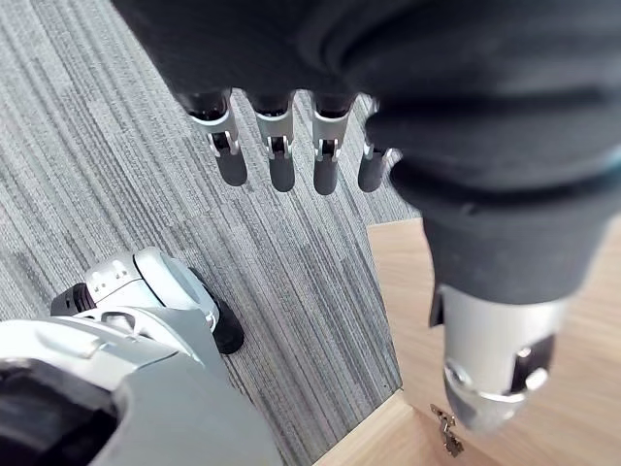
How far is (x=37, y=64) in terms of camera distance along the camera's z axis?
46.6 centimetres

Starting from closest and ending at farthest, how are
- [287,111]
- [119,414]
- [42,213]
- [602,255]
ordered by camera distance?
[119,414] < [287,111] < [602,255] < [42,213]

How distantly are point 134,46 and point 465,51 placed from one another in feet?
2.251

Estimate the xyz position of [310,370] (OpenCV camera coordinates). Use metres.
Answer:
(-0.018, 0.291, 0.660)

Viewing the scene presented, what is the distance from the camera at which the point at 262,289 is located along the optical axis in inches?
24.24

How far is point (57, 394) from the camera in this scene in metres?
0.117

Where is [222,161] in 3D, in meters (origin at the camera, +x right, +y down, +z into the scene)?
(-0.050, -0.042, 0.152)

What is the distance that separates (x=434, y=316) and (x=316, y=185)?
5.20 inches

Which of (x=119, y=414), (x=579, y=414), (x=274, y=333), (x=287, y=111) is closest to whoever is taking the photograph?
(x=119, y=414)

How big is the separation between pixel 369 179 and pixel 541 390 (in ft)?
1.460

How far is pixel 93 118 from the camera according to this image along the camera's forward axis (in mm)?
498

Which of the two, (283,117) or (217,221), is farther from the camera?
(217,221)

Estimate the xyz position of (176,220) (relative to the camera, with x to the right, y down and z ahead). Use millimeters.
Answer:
(-267, -39, 548)

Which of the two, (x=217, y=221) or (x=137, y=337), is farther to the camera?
(x=217, y=221)

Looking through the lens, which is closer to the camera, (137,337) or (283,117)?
(283,117)

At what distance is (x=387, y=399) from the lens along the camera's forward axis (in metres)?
0.748

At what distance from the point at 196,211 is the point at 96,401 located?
484mm

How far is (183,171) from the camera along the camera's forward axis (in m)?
0.557

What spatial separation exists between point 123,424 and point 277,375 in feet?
1.869

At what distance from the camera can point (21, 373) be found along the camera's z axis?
0.390 feet

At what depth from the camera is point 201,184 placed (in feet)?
1.868

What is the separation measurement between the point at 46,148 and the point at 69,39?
191 mm

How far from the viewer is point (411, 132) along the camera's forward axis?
1.81 inches
